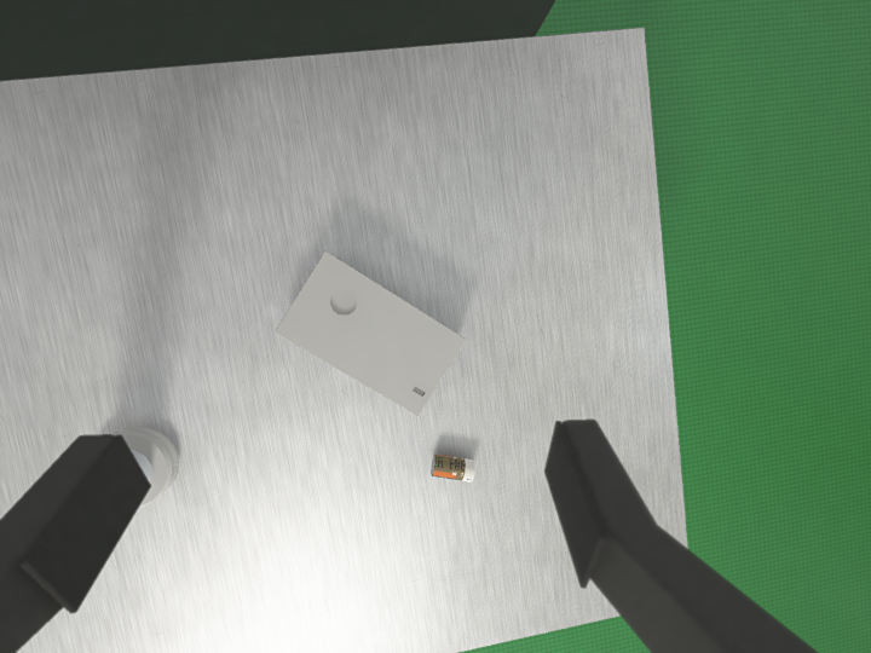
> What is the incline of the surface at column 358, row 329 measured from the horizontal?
0 deg
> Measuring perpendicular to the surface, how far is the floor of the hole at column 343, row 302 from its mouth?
4 mm
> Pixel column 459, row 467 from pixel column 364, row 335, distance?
198 mm
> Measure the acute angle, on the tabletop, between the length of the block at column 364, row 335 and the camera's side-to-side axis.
32 deg
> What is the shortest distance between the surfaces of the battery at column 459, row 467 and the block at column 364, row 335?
64 mm
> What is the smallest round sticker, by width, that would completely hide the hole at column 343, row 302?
28 mm
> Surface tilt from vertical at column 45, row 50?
0 deg
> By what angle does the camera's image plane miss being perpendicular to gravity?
8 deg
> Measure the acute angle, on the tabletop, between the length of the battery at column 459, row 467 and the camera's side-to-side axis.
11 deg
